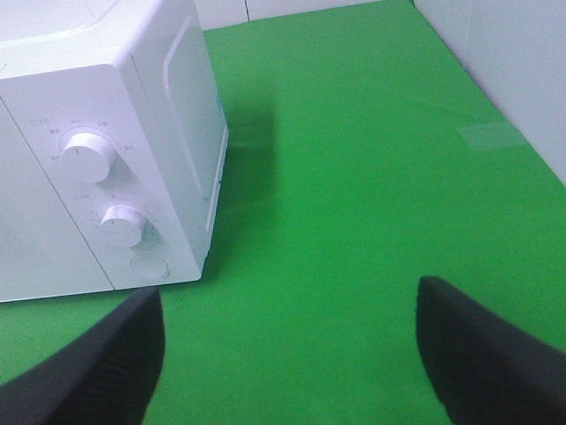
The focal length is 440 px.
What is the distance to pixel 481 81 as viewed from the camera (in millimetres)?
685

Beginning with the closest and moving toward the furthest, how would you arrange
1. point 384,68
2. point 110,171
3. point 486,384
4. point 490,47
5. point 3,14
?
1. point 486,384
2. point 110,171
3. point 3,14
4. point 490,47
5. point 384,68

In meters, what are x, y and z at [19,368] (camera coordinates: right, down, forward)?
(-0.246, 0.161, 0.415)

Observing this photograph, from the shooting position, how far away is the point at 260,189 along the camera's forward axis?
57.6 centimetres

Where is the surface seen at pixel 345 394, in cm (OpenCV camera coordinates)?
(4.9, 15.9, 35.8)

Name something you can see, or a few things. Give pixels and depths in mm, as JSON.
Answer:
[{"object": "pale wall", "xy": [513, 62], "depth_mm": 588}]

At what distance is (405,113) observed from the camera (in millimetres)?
674

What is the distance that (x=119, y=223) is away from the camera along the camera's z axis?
37.7cm

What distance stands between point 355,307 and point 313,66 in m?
0.534

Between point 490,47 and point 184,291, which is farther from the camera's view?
point 490,47

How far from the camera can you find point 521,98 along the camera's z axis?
0.581 m

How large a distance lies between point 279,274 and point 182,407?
155 mm

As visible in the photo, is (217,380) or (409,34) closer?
(217,380)

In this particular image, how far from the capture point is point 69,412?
0.067m

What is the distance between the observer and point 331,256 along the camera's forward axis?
47.4 cm

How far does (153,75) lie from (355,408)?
314 millimetres

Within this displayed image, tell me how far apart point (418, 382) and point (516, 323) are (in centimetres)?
10.5

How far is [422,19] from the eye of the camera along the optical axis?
940mm
